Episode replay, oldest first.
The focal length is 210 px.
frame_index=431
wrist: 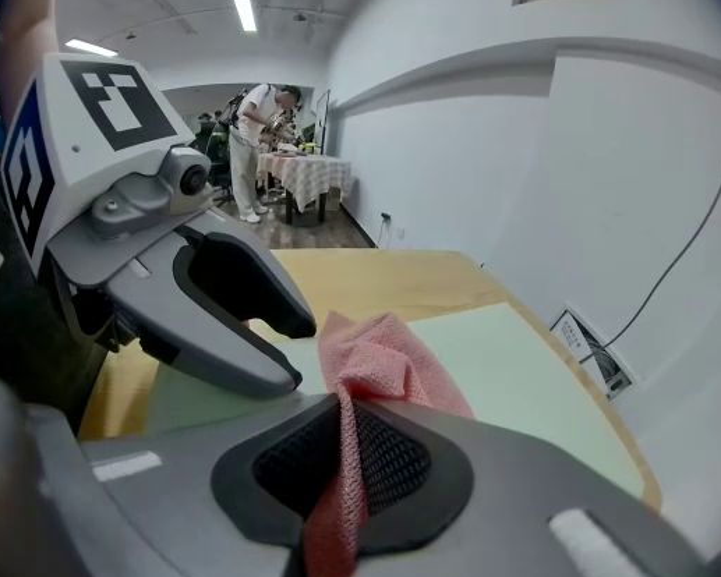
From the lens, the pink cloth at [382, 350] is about 0.121 meters away.
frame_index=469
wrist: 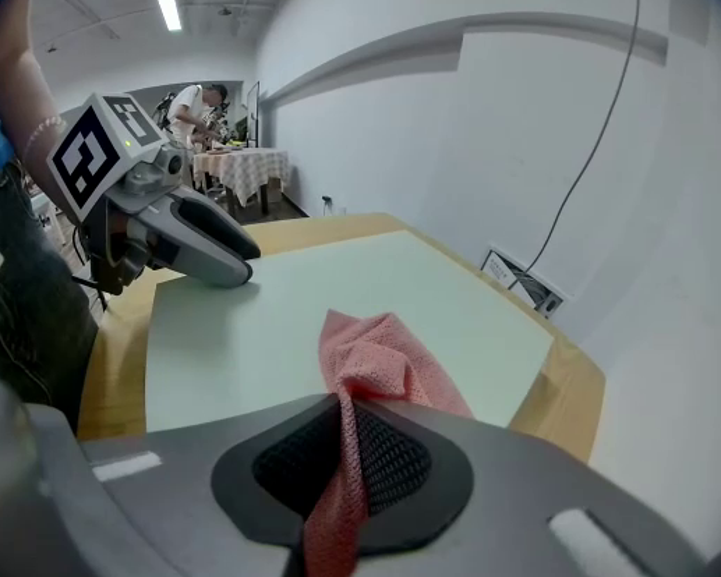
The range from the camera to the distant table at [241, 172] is 1.592 meters.
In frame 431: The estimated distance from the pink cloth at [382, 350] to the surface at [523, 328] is 0.167 meters.
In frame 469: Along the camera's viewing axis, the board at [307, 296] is 0.170 meters out.
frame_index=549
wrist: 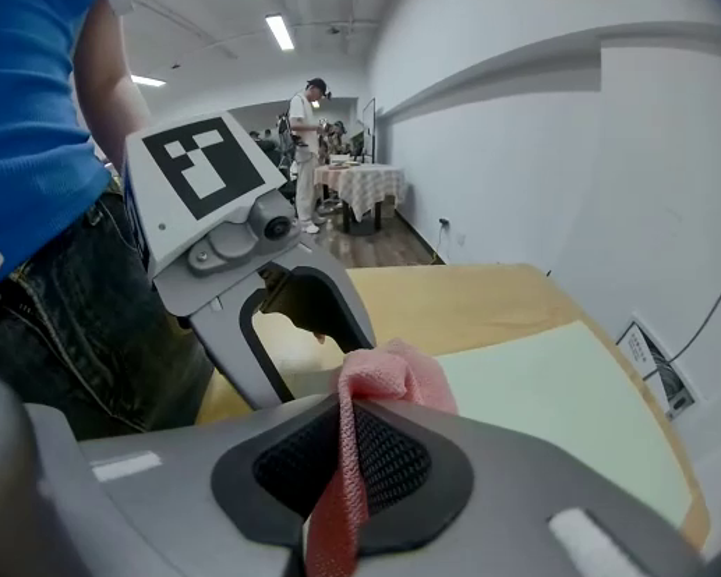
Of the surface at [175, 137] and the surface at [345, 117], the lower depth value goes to the surface at [175, 137].
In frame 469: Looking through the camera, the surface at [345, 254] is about 0.231 meters away.
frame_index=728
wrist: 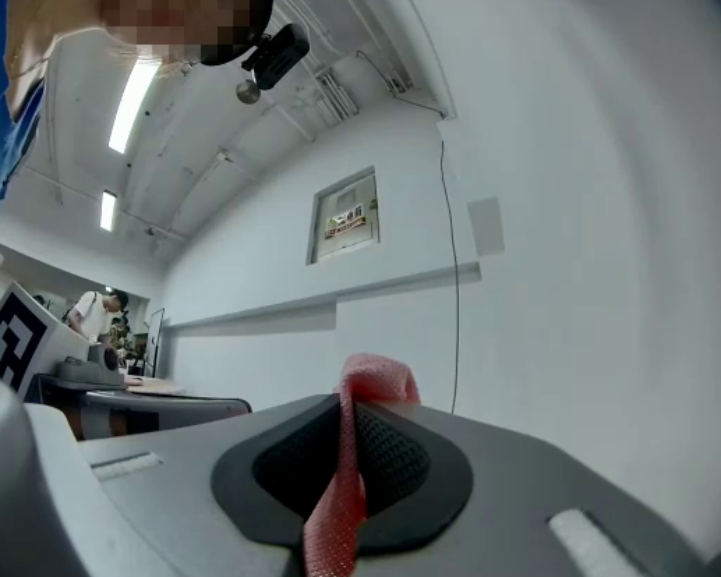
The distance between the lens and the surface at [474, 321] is 0.692 meters.
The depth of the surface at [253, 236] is 1.647 meters.
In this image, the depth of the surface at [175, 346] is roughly 2.452 meters.
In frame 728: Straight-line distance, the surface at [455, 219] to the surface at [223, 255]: 2.085 meters.
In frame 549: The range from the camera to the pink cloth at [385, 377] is 0.108 meters.
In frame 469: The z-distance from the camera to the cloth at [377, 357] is 0.116 meters.
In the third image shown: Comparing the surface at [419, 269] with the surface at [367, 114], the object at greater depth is the surface at [367, 114].
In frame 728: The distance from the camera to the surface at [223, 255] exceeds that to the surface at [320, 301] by 0.761 meters.
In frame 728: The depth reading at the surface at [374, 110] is 1.322 meters.
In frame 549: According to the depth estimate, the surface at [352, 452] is 0.090 meters from the camera.
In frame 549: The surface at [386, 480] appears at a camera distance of 0.067 meters.
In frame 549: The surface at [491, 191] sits 1.048 meters from the camera.
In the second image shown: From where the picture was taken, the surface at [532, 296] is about 0.572 meters away.
